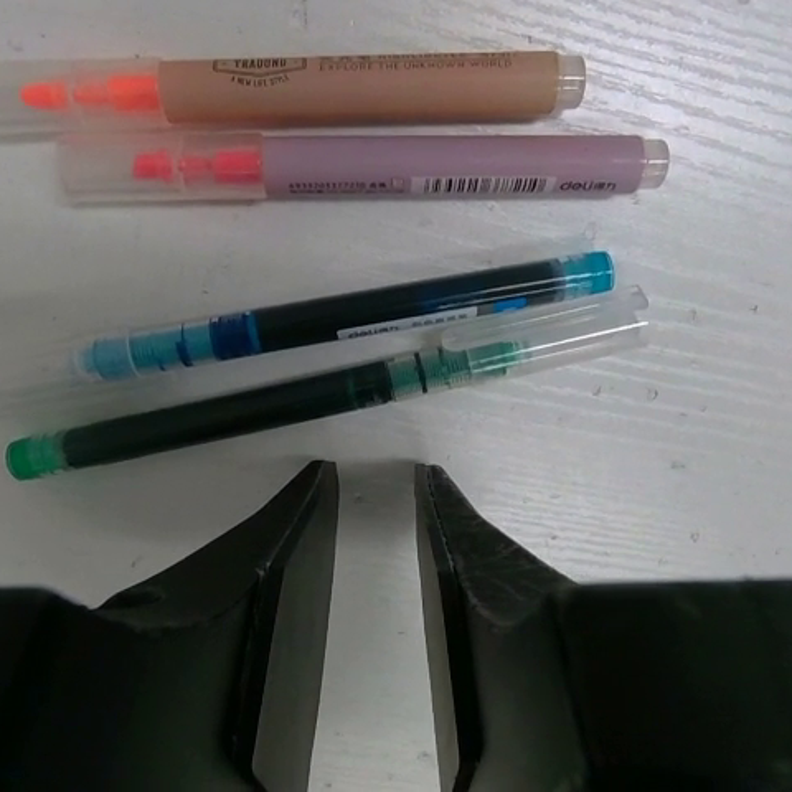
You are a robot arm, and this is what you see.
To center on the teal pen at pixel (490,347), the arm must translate right.
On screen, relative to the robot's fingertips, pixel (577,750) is lower.
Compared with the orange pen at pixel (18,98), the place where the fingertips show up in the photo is lower.
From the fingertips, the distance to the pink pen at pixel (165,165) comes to 78 millimetres.
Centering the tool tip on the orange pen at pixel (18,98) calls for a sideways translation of 67 millimetres to the left.
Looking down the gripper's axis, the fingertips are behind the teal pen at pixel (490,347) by 19 millimetres.
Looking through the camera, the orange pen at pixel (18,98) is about 123 millimetres away.
